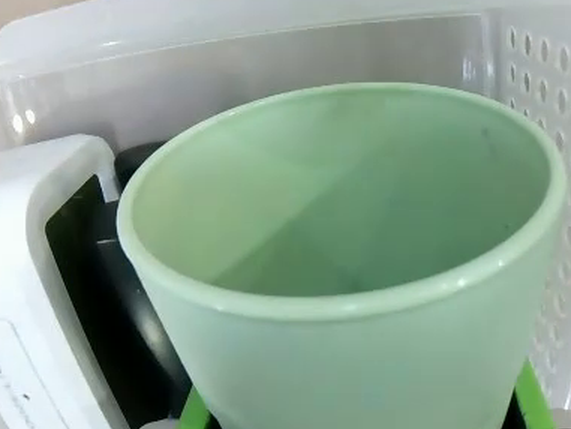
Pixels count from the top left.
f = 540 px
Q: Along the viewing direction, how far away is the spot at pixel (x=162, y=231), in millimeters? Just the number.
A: 117
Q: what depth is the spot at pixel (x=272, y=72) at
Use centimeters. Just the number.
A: 18.2
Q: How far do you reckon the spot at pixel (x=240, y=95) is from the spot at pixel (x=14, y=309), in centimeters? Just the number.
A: 10.3
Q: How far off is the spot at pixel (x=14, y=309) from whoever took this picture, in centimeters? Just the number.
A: 14.9
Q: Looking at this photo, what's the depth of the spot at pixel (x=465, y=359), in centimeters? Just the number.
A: 8.6
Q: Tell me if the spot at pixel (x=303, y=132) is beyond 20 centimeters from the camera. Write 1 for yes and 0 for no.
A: 0
